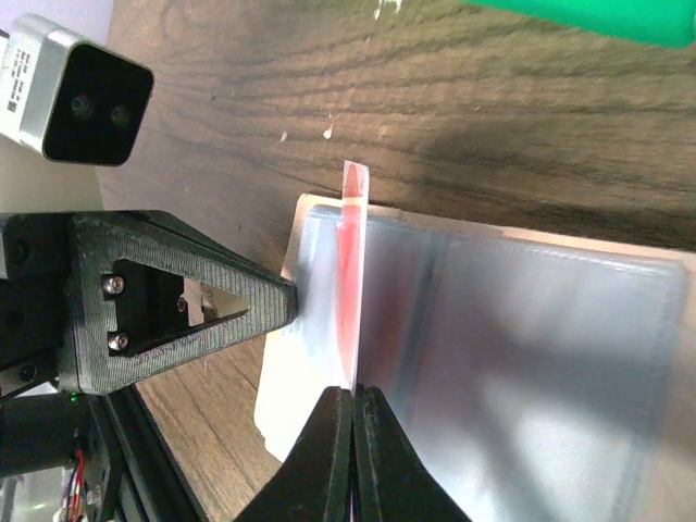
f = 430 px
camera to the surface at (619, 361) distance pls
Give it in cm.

8.7 cm

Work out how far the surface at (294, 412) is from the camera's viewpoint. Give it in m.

0.166 m

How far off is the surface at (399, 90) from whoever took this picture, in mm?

148 mm

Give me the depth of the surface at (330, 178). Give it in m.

0.171 m

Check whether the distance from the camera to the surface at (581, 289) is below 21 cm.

yes

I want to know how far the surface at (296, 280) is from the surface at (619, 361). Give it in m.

0.116 m

